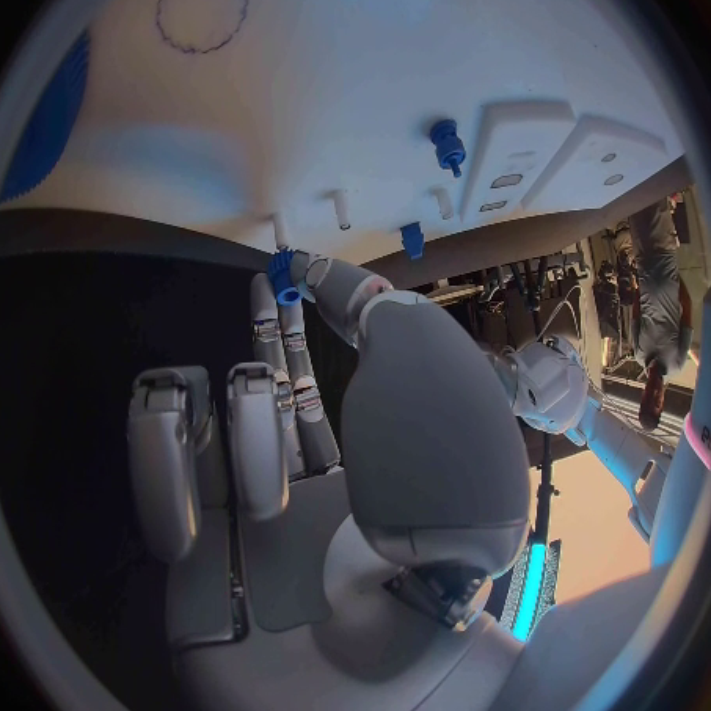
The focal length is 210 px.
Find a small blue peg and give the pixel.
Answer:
[283,270]

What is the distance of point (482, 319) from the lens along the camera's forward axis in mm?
2024

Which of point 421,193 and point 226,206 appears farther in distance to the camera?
point 421,193

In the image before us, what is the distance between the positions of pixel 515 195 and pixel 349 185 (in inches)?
5.44

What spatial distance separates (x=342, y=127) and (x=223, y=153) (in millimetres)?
52

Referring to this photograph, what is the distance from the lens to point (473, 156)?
0.09m

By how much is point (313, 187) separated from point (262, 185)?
0.03 metres

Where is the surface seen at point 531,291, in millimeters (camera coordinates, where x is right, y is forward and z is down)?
(618, 585, -175)

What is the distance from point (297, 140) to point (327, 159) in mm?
20

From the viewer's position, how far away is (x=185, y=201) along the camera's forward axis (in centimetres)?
7.6

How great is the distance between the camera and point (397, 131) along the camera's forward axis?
0.08 metres

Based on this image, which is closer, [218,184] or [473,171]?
[218,184]

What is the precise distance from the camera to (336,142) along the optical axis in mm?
78

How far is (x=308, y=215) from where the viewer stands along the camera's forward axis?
13.4 cm

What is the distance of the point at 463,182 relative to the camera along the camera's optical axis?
0.12 meters

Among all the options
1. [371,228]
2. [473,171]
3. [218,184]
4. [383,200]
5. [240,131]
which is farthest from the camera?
[371,228]

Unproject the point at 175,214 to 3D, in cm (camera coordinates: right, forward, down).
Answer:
(-9.8, 8.0, -6.2)

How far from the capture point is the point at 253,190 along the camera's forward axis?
0.301ft
